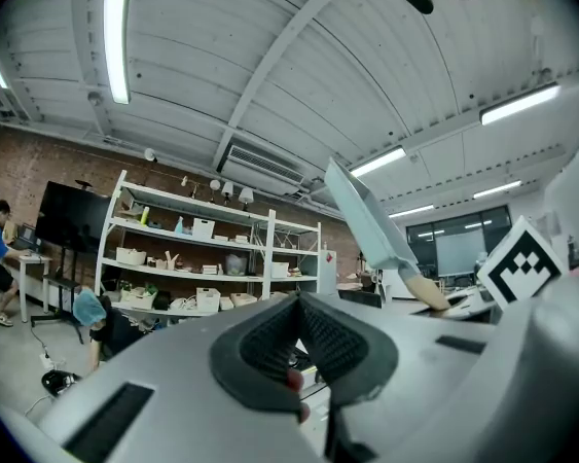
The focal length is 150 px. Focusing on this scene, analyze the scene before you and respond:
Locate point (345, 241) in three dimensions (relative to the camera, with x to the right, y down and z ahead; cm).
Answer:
(157.3, 29.1, 427.7)

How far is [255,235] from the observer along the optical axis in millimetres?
2668

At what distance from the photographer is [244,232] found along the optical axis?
269.4cm

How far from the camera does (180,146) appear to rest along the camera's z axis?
211.1 cm

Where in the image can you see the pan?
(368,224)

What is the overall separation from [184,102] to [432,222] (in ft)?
22.841

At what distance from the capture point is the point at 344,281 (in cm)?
403.9

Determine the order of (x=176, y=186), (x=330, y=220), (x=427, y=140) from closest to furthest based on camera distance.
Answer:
(x=427, y=140) < (x=176, y=186) < (x=330, y=220)

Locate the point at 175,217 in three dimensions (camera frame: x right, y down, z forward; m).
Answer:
(-1.745, -0.186, 2.081)

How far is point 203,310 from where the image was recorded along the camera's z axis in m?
1.597

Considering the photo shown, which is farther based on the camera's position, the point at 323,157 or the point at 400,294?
the point at 400,294

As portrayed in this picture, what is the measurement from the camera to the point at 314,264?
2824 millimetres

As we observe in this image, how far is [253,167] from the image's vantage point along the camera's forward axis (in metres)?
2.262

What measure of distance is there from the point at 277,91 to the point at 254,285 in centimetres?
277.3

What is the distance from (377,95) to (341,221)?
342.0 cm

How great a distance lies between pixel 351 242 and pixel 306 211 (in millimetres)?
1841

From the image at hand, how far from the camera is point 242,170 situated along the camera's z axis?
2273mm

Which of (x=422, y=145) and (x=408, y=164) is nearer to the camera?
(x=422, y=145)
